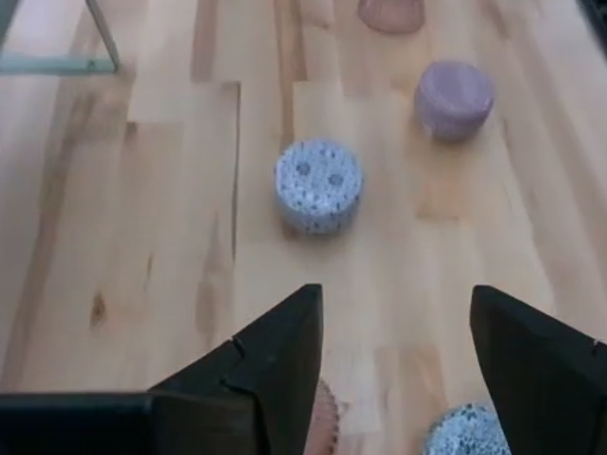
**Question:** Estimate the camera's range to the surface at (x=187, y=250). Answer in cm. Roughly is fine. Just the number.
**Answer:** 33

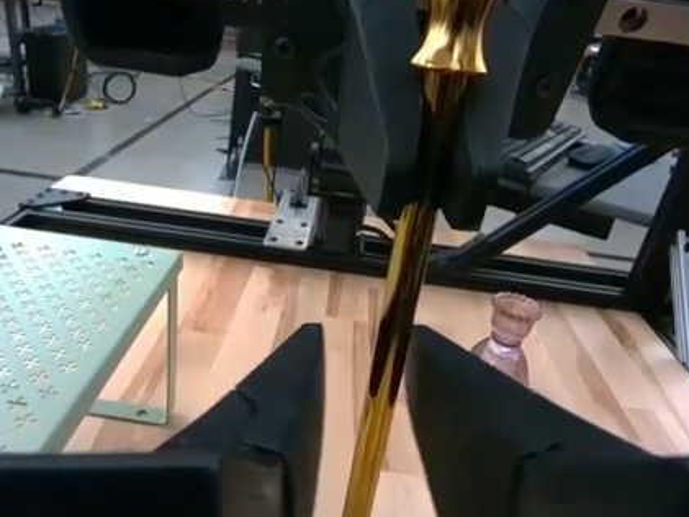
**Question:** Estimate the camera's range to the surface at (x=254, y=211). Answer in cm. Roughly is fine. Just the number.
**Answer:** 73

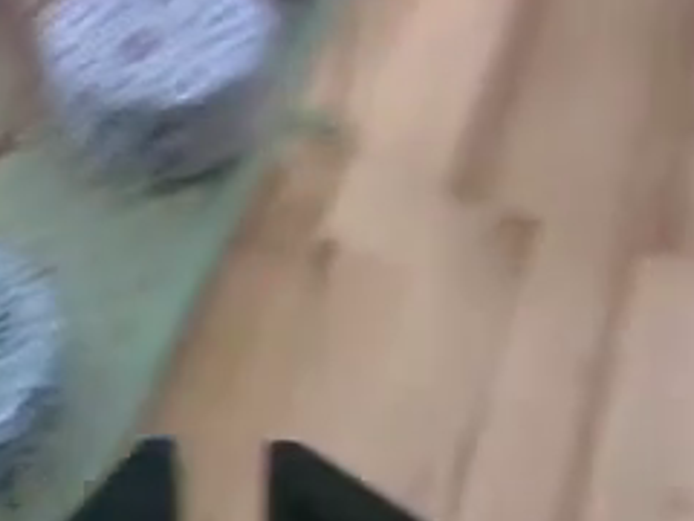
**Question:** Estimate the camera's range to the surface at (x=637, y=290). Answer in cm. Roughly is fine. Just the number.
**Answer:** 45

